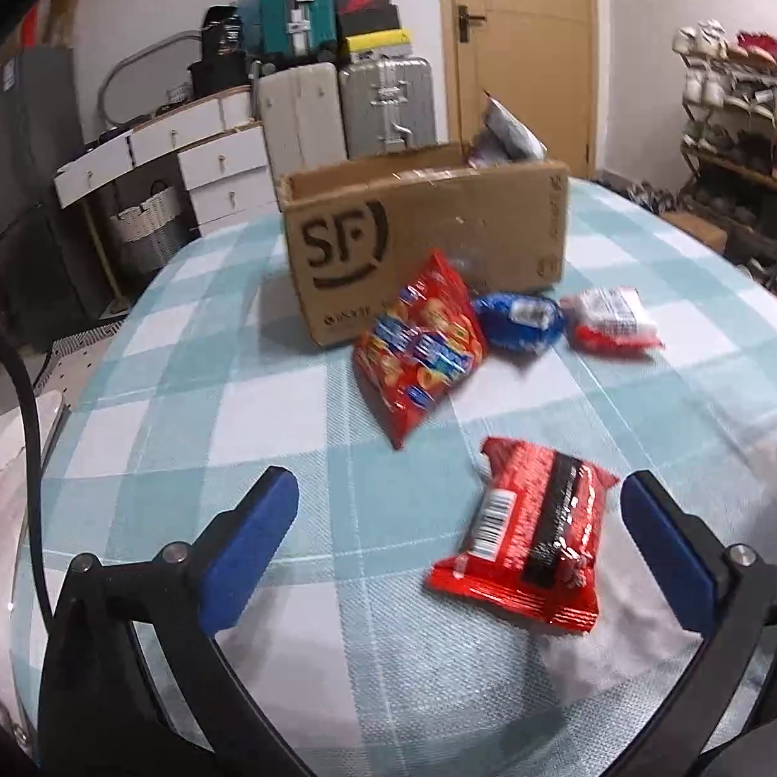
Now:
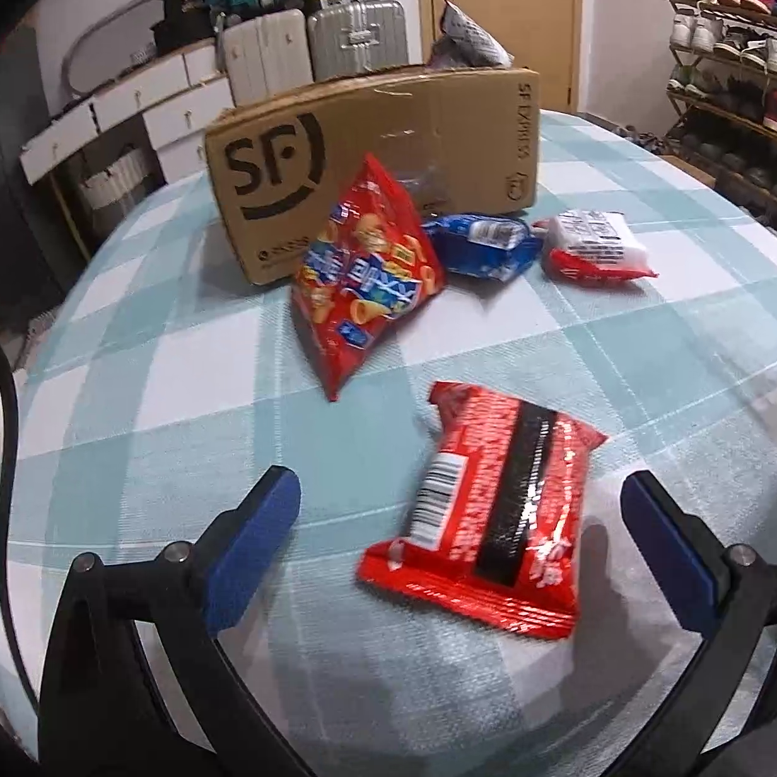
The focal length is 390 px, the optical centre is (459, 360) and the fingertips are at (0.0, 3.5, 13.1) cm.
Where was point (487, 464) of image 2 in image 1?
[531, 498]
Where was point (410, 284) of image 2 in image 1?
[465, 357]
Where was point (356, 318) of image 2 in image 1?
[422, 383]
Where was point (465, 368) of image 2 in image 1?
[507, 425]
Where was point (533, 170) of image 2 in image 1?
[561, 252]
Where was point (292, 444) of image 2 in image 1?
[363, 484]
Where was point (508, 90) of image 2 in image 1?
[542, 182]
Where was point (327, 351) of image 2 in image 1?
[395, 409]
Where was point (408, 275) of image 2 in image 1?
[464, 349]
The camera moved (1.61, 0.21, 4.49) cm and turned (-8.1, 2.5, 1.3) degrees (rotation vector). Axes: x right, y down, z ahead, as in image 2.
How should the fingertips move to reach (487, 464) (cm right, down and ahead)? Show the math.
In image 1: (531, 498)
Lens distortion: too large to triangulate
Depth ≈ 11.6 cm
Right of the camera = (x - centre x) × depth / focal length = (487 - 459) × 11.6 / 390 = 0.8 cm
Down from the camera = (y - centre y) × depth / focal length = (464 - 360) × 11.6 / 390 = 3.1 cm
From the fingertips = (right, down, depth) - fingertips = (0.8, 3.1, 11.6) - (0.0, 3.5, 13.1) = (0.8, -0.4, -1.5) cm
Between the fingers? yes
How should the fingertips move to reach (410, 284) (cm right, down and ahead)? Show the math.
In image 1: (465, 357)
Lens distortion: small
Corrected for the turn = (465, 357) rotated by (8.1, -2.5, -1.3) degrees = (447, 301)
Parallax in x = 447 - 410 = 37 px
Pixels from centre = 447 - 459 = -12 px
Depth = (focal length × move right - pixels from centre × move ahead) / parallax = (390 × 1.61 - (-12) × 4.49) / 37 = (627.9 - (-53.88)) / 37 = 681.78 / 37 = 18.4 cm
Right of the camera = (x - centre x) × depth / focal length = (410 - 459) × 18.4 / 390 = -2.3 cm
Down from the camera = (y - centre y) × depth / focal length = (284 - 360) × 18.4 / 390 = -3.6 cm
From the fingertips = (right, down, depth) - fingertips = (-2.3, -3.6, 18.4) - (0.0, 3.5, 13.1) = (-2.3, -7.1, 5.3) cm
Between the fingers? no
